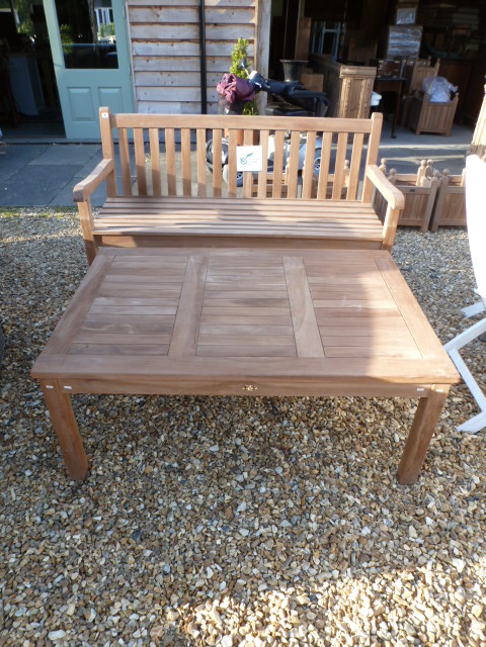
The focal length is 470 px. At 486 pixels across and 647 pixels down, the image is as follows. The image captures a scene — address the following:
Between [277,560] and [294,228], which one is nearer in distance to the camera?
[277,560]

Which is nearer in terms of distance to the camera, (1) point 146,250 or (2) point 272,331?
(2) point 272,331

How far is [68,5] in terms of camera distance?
632cm

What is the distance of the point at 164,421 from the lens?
7.76 feet

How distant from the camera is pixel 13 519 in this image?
74.3 inches

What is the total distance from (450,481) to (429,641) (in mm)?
714

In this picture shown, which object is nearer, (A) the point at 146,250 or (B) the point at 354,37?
(A) the point at 146,250

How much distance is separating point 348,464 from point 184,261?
1308mm

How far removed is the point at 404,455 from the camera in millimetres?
2020

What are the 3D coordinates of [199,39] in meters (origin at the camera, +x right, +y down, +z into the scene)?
(-0.60, -3.99, 6.54)

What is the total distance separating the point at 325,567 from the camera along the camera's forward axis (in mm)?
1741

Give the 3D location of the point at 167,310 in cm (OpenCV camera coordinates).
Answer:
(-33, -6, 206)

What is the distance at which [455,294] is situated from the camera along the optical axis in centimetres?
352

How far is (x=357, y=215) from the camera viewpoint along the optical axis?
10.6 feet

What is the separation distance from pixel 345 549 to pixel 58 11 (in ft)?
24.4

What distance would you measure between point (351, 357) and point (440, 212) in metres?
3.23

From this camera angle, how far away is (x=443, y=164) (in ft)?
20.2

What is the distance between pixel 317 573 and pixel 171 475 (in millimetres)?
737

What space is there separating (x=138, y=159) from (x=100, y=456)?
221cm

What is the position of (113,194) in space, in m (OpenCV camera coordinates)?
(-0.96, -0.96, 3.46)

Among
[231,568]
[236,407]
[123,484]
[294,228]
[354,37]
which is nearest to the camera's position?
[231,568]

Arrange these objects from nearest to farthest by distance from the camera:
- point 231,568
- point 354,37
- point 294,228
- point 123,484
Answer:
point 231,568, point 123,484, point 294,228, point 354,37

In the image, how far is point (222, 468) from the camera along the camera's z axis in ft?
6.95
